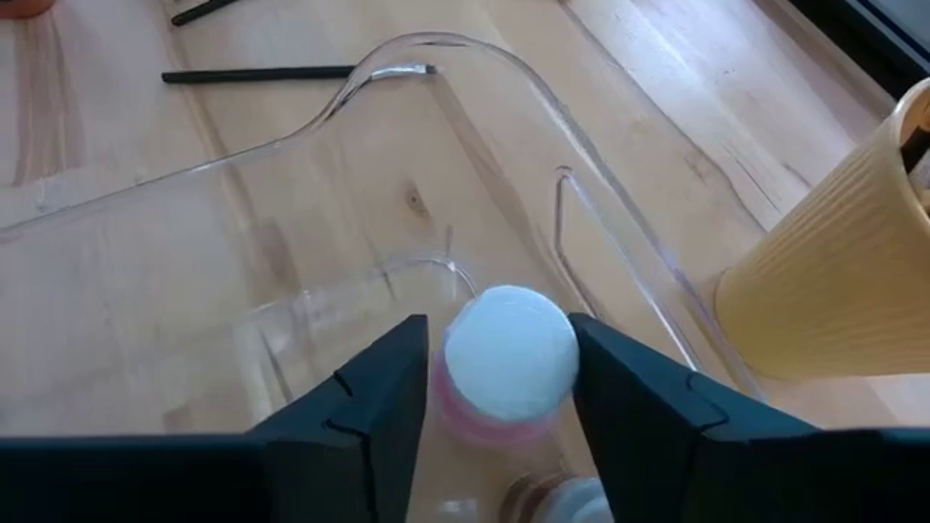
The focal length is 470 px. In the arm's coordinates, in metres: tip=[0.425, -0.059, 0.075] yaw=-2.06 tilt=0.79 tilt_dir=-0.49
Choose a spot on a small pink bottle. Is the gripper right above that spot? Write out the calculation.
Small pink bottle: pixel (506, 356)
Where the gripper would land: (508, 337)
Gap right in the image ≈ -0.003 m
Gap up in the image ≈ -0.009 m
Image right, in the arm's axes = (cos(yaw), sin(yaw)) = (cos(-2.06), sin(-2.06)) = (-0.470, -0.883)
Image up, in the arm's axes = (-sin(yaw), cos(yaw)) = (0.883, -0.470)
Move = gap right * image right + gap up * image up = -0.003 * (-0.470, -0.883) + (-0.009) * (0.883, -0.470) = (-0.007, 0.007) m
Goal = tip + move = (0.425, -0.059) + (-0.007, 0.007) = (0.418, -0.052) m
Length of the move = sqrt((-0.007)^2 + 0.007^2) = 0.010 m
Lined up (within 0.02 m)? 0.010 < 0.02, so yes
